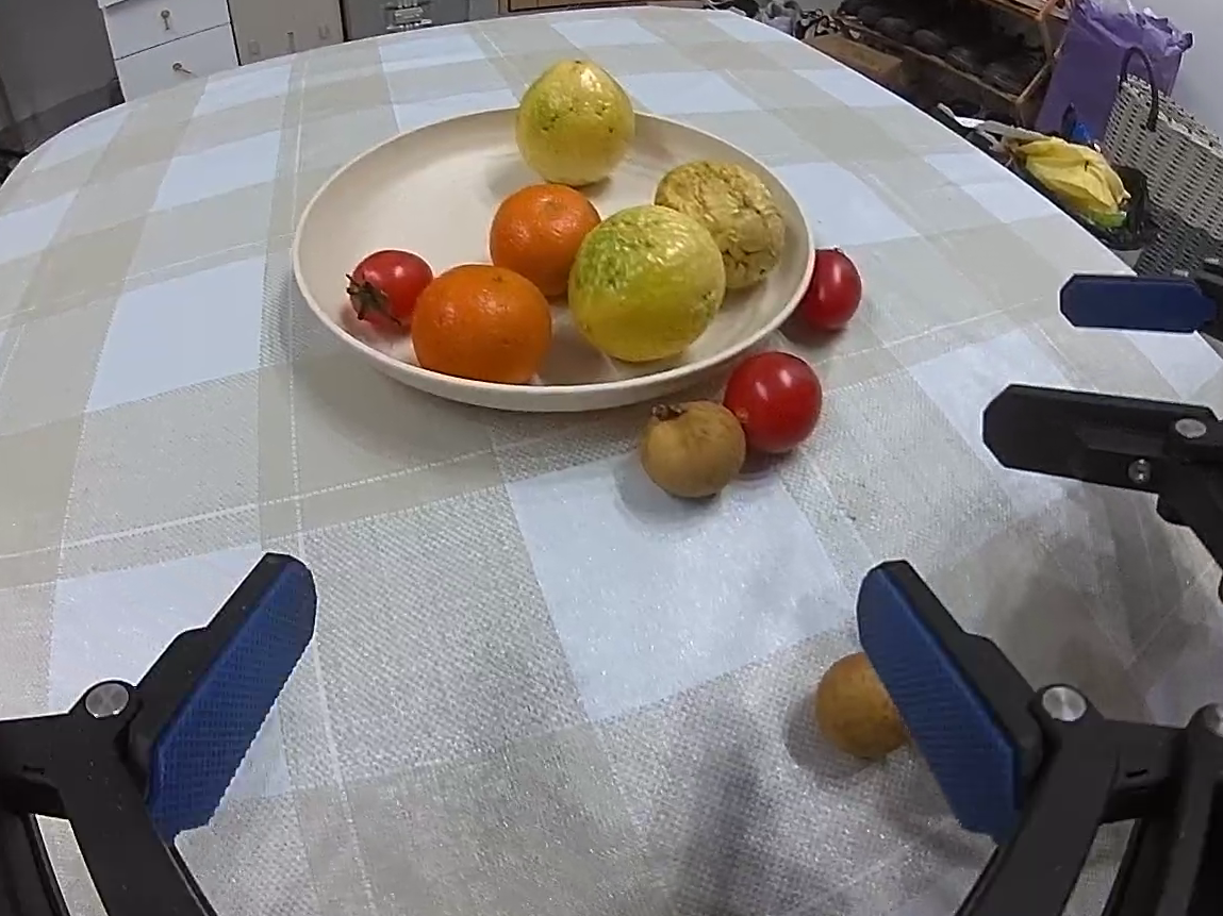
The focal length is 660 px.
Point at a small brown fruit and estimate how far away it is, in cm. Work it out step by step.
Location: (694, 446)
Edge pixels: (641, 456), (745, 445)
Size in the image = √((745 − 641)² + (456 − 445)²) = 105 px
Physical size ≈ 3.4 cm
Depth = focal length × physical size / size in the image = 660 × 3.4 / 105 = 21.4 cm
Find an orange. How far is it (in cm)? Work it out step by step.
Location: (481, 321)
Edge pixels: (414, 311), (552, 334)
Size in the image = √((552 − 414)² + (334 − 311)²) = 140 px
Physical size ≈ 5.1 cm
Depth = focal length × physical size / size in the image = 660 × 5.1 / 140 = 24.0 cm
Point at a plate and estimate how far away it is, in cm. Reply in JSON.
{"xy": [428, 192], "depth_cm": 32.9}
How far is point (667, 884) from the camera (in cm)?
12.8
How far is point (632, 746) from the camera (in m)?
0.155
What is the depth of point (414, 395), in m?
0.241
